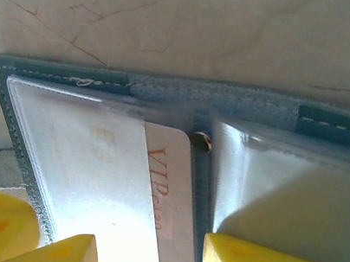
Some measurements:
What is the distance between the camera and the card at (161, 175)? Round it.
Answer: Around 9 cm.
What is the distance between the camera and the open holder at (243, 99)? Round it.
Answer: Around 8 cm.
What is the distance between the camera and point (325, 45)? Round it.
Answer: Around 7 cm.
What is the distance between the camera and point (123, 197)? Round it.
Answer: Around 10 cm.
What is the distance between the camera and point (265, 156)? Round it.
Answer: Around 8 cm.
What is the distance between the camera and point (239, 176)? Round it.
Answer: Around 8 cm.
